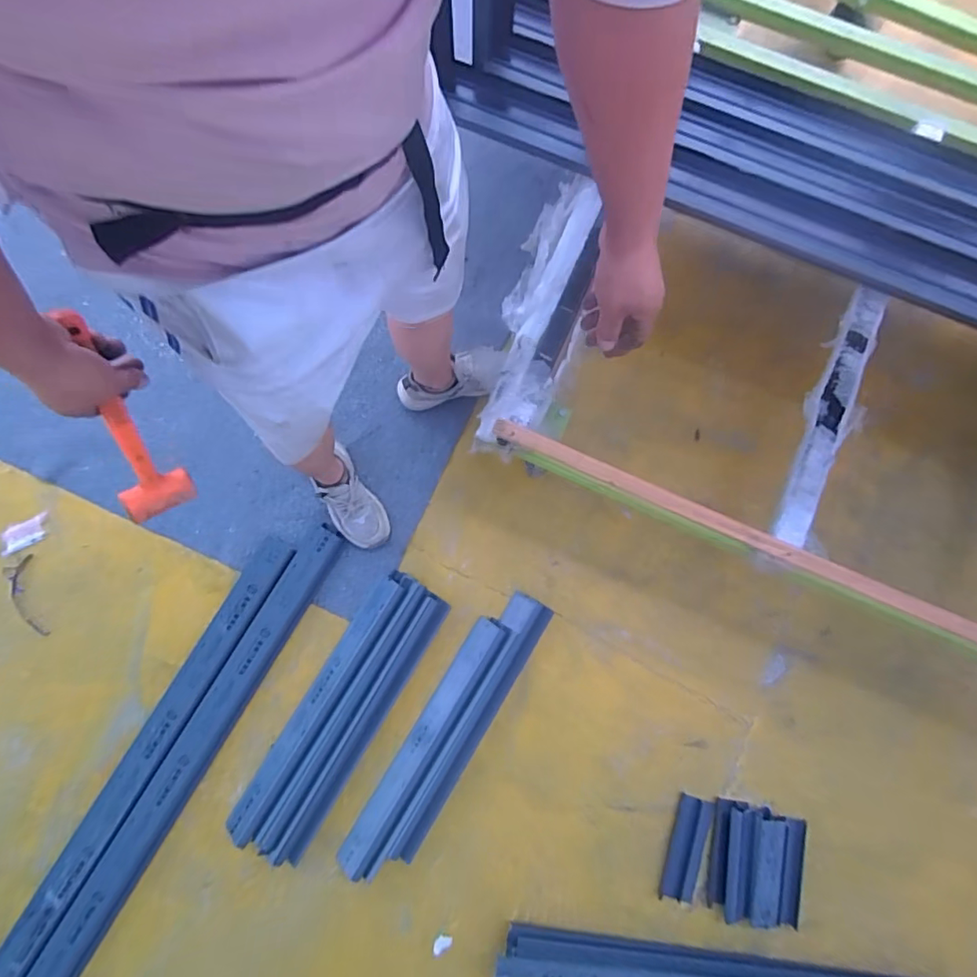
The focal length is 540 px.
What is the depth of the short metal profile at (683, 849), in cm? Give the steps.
Opposite edges: (698, 798), (673, 899)
Physical size: about 21.9 cm
Size in the image = sqrt((698 - 673)^2 + (899 - 798)^2) = 104 px
Distance = focal length * physical size / size in the image = 540 * 21.9 / 104 = 113.7 cm
